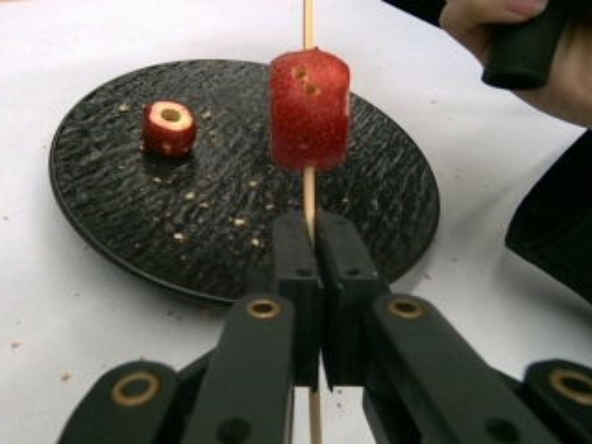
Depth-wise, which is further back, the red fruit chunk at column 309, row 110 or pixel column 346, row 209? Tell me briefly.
Pixel column 346, row 209 sits farther back.
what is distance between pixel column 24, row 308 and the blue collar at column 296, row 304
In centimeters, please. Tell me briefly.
No blue collar in view, so I can't say.
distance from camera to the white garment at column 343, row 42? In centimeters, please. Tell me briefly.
I don't see the white garment anywhere in the frame.
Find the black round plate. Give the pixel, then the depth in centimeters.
column 152, row 222, 18 centimetres
